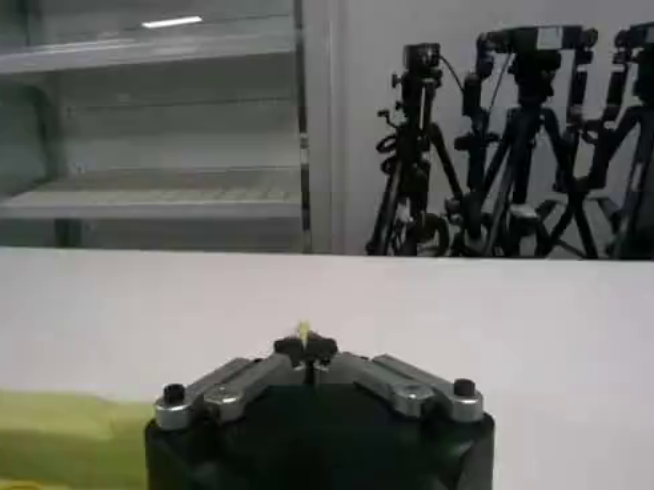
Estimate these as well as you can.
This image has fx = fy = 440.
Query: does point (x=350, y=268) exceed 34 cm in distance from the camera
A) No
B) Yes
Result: B)
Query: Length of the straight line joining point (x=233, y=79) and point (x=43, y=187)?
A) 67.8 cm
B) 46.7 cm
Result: A)
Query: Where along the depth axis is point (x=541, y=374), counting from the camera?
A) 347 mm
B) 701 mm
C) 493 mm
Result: A)
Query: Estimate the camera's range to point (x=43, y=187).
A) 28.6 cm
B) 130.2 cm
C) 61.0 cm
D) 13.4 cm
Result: B)
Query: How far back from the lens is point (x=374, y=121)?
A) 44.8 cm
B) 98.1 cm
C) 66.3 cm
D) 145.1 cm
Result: D)
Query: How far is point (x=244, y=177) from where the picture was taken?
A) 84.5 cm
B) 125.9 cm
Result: B)
